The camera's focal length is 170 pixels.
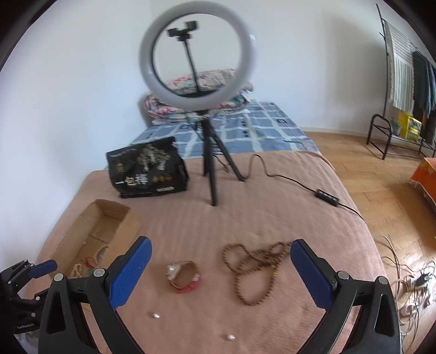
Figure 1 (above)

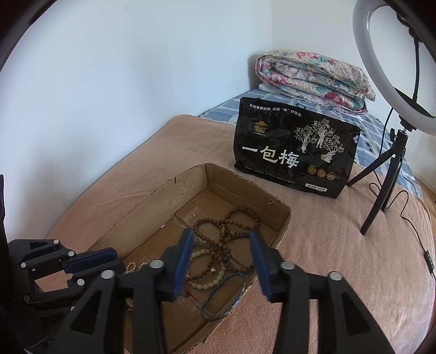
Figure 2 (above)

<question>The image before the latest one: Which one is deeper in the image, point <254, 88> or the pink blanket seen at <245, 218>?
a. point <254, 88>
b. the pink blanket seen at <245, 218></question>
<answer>a</answer>
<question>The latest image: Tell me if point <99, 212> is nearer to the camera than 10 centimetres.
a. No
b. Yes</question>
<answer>a</answer>
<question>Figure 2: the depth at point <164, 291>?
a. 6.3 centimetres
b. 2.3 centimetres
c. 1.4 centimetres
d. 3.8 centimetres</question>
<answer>a</answer>
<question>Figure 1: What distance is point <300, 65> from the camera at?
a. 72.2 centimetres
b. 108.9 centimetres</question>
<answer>b</answer>
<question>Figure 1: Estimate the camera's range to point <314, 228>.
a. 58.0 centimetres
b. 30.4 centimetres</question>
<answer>b</answer>
